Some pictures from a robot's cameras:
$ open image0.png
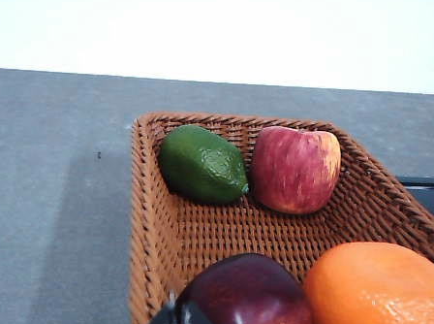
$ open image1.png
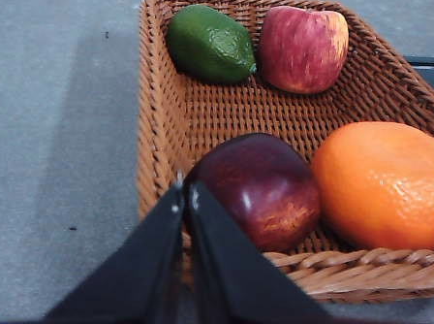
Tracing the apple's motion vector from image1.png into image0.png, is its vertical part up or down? down
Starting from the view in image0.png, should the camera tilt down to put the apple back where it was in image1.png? yes
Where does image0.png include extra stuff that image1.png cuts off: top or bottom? top
